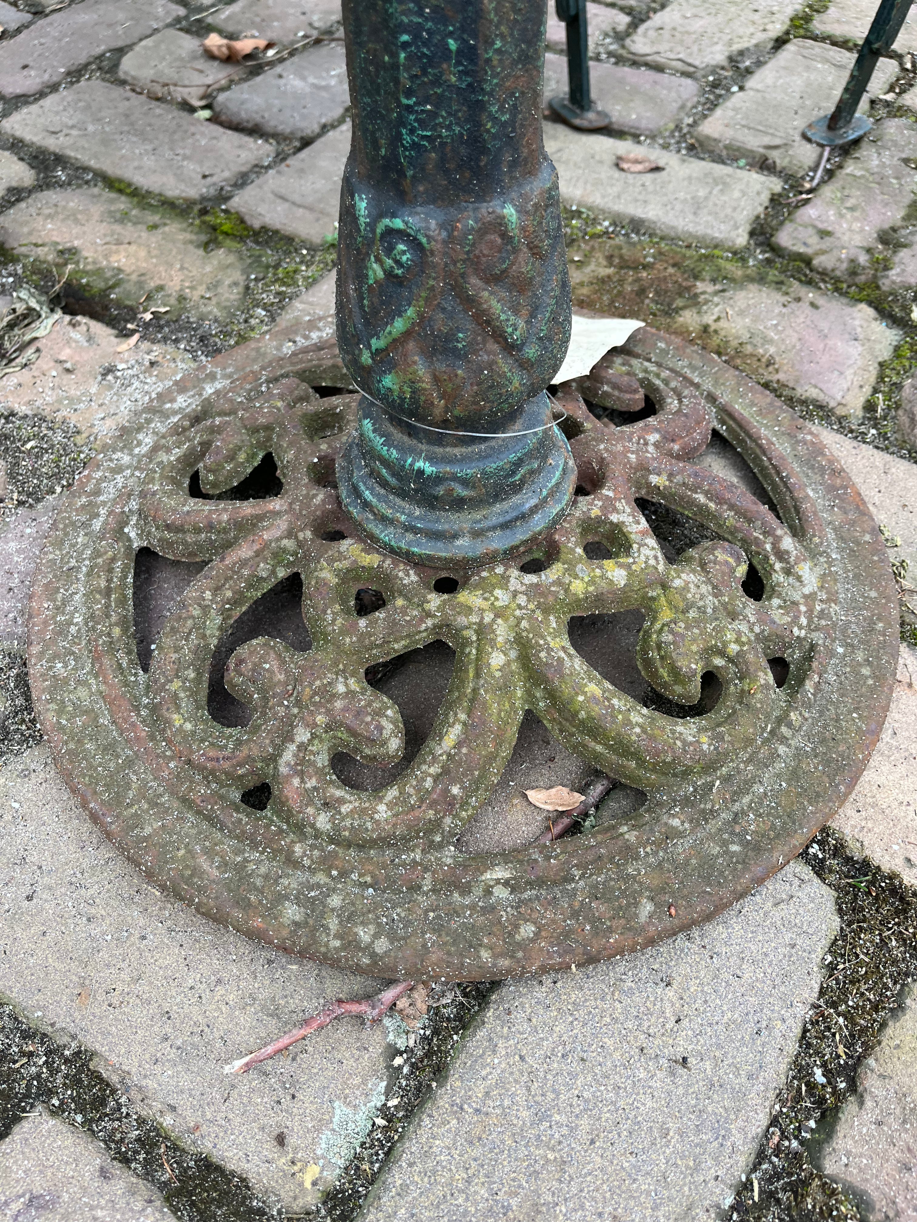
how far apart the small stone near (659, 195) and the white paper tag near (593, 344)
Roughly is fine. 25 cm
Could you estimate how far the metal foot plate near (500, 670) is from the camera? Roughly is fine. 55 cm
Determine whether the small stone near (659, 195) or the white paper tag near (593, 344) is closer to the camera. the white paper tag
